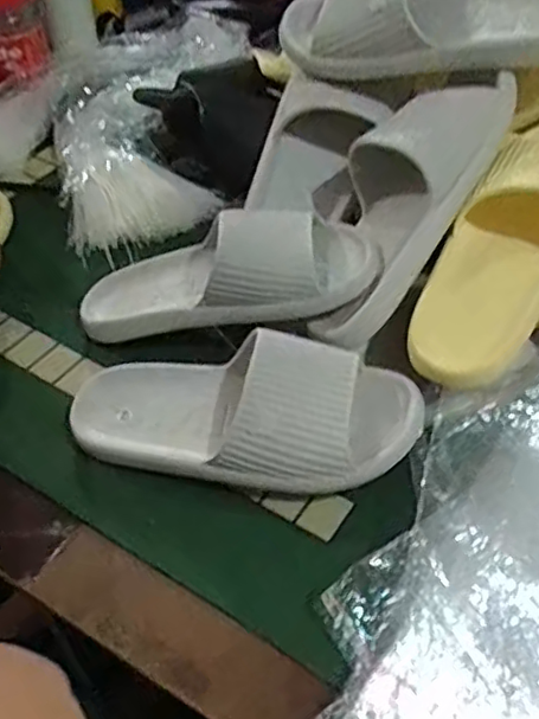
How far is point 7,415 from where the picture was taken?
0.58 meters

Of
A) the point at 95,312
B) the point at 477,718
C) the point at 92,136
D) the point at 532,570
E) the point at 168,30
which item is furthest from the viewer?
the point at 168,30

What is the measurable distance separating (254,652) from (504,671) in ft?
0.52

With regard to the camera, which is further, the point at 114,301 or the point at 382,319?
the point at 114,301

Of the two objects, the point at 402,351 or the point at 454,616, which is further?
the point at 402,351

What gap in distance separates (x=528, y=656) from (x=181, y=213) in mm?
524

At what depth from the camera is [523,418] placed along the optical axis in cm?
50.7

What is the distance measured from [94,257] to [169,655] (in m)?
0.41

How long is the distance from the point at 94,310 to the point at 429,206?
0.982 feet

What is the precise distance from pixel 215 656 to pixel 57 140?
1.973 feet

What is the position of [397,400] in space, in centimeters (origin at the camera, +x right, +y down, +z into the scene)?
(9.4, 3.1, 51.6)

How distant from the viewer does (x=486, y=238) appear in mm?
555

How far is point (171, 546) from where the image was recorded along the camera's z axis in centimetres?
51.9

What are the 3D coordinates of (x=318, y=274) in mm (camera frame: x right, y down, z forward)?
(39, -67, 571)

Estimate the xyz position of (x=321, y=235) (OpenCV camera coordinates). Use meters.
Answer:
(0.044, -0.102, 0.598)

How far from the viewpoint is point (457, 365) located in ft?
1.72

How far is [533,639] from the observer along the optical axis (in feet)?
1.40

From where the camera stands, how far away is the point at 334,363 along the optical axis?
1.658ft

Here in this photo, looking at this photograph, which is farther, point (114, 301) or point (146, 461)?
point (114, 301)

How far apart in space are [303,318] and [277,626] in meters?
0.24

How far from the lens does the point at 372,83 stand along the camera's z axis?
630 mm

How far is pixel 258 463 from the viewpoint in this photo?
496 mm

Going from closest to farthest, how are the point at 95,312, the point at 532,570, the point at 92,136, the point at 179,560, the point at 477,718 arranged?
1. the point at 477,718
2. the point at 532,570
3. the point at 179,560
4. the point at 95,312
5. the point at 92,136
